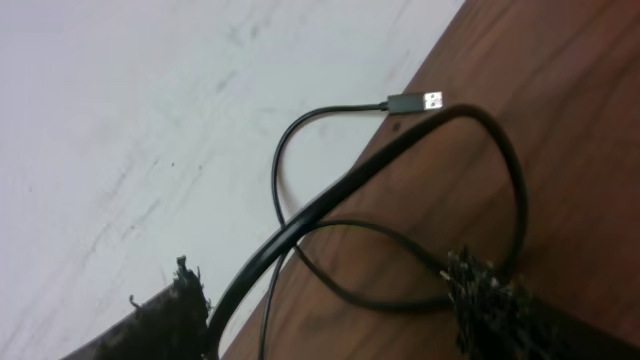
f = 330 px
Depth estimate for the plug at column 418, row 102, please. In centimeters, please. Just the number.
27.5
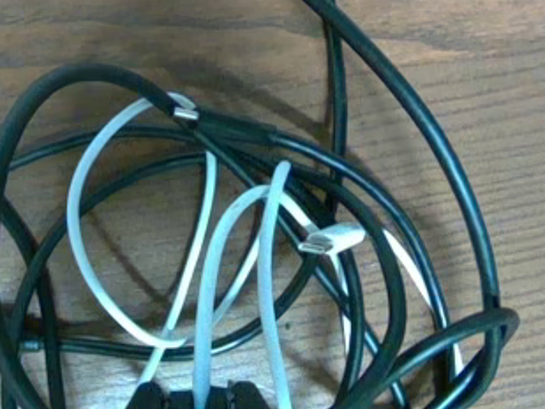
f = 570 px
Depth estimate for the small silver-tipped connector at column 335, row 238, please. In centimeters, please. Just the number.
17.8
